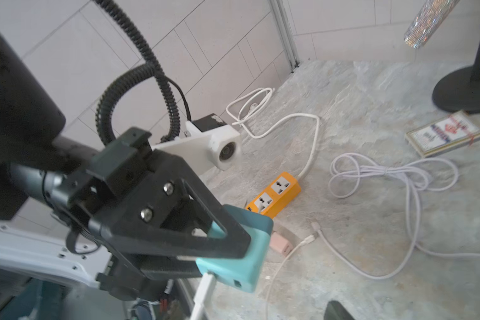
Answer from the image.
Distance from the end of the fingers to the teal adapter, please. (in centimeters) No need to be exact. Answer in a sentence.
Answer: The gap is 3 cm.
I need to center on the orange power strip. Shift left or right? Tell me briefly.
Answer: Hmm, right.
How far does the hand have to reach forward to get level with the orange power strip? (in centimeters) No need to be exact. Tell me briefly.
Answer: 34 cm along the approach axis.
